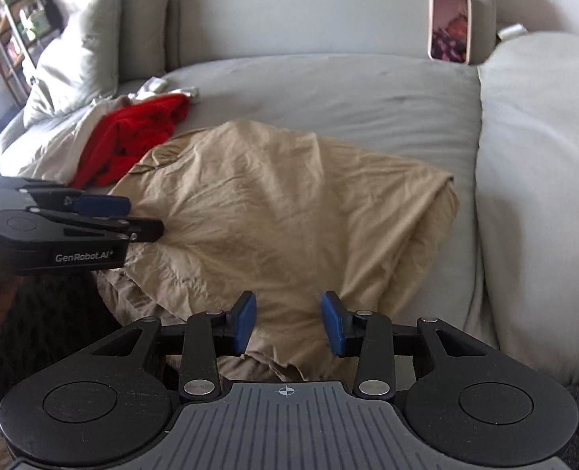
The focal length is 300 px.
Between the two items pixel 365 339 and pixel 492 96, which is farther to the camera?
pixel 492 96

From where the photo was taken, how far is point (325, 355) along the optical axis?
126mm

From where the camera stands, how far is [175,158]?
262 millimetres

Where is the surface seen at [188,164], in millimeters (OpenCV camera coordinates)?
(-88, -62, 243)

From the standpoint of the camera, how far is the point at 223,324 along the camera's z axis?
0.09 m

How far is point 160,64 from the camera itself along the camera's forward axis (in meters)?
0.79

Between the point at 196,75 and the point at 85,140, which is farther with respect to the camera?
the point at 196,75

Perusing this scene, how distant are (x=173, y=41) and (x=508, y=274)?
1054mm

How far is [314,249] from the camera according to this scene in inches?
6.16

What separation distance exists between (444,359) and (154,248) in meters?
0.18

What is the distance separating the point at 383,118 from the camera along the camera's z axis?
0.34 m

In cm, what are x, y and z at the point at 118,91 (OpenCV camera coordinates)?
(-54.9, -46.2, 74.8)

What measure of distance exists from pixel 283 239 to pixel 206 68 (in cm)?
68.0

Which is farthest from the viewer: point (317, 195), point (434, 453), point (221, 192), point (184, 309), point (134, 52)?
point (134, 52)

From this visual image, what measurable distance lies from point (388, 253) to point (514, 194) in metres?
0.16

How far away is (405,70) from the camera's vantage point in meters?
0.43

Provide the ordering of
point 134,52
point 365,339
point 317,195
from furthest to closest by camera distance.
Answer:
point 134,52, point 317,195, point 365,339

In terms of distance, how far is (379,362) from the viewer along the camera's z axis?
6.6cm

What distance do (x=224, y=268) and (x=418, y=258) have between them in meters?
0.11

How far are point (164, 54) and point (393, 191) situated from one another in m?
0.97

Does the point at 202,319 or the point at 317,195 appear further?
the point at 317,195

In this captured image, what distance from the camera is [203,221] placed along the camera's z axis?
0.20 metres

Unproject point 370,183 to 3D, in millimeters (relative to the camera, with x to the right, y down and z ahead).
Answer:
(50, -32, 175)
